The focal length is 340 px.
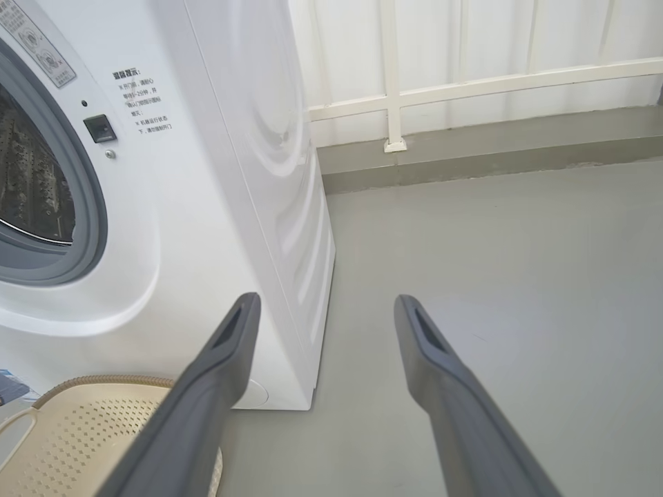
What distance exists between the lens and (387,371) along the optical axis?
0.545 m

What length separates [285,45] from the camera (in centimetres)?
47.1

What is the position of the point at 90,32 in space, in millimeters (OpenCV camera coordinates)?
(-164, -147, 213)

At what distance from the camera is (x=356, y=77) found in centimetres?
92.7

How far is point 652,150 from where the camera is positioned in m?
0.884

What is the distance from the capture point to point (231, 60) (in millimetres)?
307

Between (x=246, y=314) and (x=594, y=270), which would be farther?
(x=594, y=270)

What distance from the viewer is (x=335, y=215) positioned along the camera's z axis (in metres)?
0.967

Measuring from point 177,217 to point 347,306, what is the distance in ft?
1.438

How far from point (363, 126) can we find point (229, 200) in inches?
32.40

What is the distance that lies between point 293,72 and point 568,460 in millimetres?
635

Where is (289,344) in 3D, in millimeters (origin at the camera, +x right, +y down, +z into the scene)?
(-53, 120, 422)

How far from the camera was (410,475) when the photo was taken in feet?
1.371

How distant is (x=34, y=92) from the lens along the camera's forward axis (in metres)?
0.255

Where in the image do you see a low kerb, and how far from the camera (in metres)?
(501, 141), 0.967 metres

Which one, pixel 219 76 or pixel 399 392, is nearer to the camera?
pixel 219 76

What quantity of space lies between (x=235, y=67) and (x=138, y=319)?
0.305 m

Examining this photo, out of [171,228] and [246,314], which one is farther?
[171,228]
